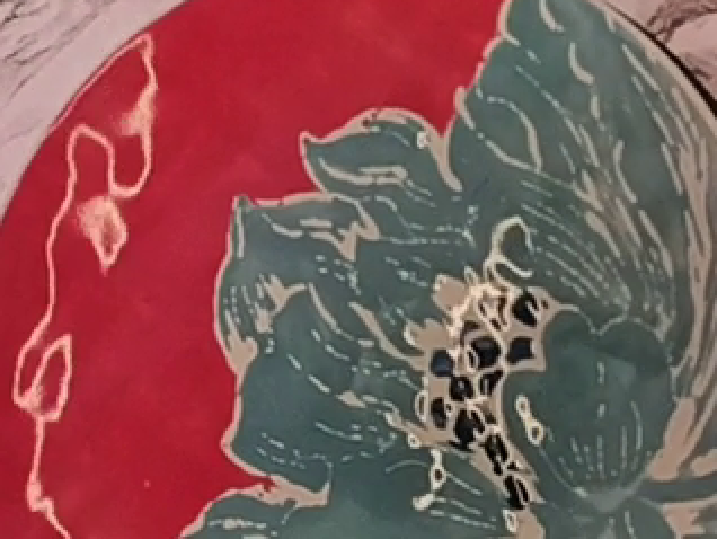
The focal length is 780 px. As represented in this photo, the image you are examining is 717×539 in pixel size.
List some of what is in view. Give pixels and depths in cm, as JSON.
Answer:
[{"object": "teal flower", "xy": [368, 375], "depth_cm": 17.7}]

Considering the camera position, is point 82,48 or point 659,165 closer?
point 659,165

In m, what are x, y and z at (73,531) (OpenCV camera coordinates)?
(-0.078, 0.068, 0.192)

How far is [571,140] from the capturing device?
6.59 inches

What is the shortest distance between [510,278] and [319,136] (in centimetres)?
6.5

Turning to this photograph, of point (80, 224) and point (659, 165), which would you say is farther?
point (80, 224)

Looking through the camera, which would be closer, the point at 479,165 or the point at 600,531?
the point at 600,531

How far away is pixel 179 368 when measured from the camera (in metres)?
0.198

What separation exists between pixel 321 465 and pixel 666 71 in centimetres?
11.7

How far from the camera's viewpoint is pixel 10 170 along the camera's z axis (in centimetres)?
28.1

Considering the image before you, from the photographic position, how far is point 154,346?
7.96 inches

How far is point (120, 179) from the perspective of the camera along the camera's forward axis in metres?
0.214

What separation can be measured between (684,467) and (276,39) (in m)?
0.147

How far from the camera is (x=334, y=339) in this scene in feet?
0.598

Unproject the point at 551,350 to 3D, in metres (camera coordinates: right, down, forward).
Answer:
(0.041, 0.017, 0.161)

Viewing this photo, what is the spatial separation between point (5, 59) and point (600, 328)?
271mm

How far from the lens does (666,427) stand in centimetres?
14.1

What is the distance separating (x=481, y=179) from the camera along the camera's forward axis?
17.8 cm
